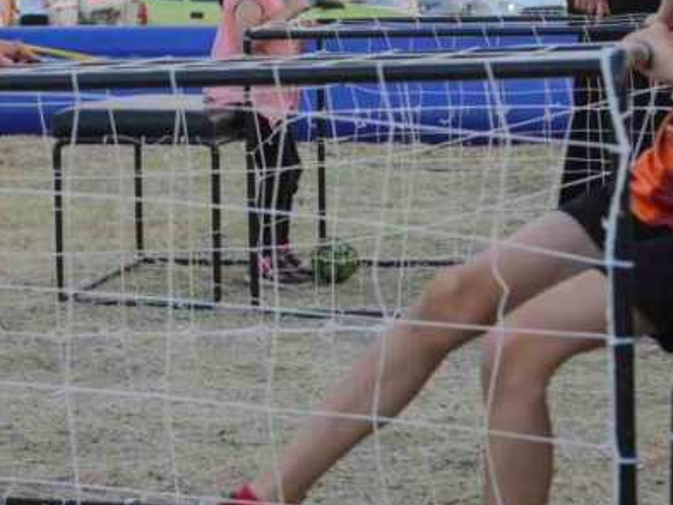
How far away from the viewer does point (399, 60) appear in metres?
2.20

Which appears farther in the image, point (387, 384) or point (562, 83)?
point (562, 83)

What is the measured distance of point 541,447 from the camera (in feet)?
7.55

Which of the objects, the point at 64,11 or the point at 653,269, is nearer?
the point at 653,269

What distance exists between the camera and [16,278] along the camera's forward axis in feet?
20.2

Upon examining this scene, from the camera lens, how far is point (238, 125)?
5.80m

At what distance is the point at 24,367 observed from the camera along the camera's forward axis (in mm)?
4647

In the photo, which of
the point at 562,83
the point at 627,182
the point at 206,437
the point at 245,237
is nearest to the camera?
the point at 627,182

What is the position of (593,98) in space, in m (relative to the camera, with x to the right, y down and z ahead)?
(0.83, -0.51, 5.40)

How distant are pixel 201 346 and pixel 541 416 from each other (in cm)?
266

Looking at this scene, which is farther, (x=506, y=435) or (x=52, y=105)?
(x=52, y=105)

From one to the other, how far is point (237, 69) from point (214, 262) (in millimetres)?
3406

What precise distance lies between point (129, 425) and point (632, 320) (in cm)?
203

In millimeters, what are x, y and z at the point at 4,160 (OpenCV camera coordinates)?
(-2017, -558, 9802)

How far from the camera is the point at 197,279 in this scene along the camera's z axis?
619 cm

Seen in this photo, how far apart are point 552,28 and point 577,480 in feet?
5.31

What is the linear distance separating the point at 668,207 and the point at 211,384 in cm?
217

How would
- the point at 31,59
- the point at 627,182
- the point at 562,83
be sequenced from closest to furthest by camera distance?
the point at 627,182 < the point at 31,59 < the point at 562,83

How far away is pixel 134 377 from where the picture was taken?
4.53 m

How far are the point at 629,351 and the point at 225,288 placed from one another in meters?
3.97

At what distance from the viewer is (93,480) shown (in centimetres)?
350

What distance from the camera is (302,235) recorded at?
6.88 m

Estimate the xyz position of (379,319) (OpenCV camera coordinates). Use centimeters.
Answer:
(13, 21, 517)
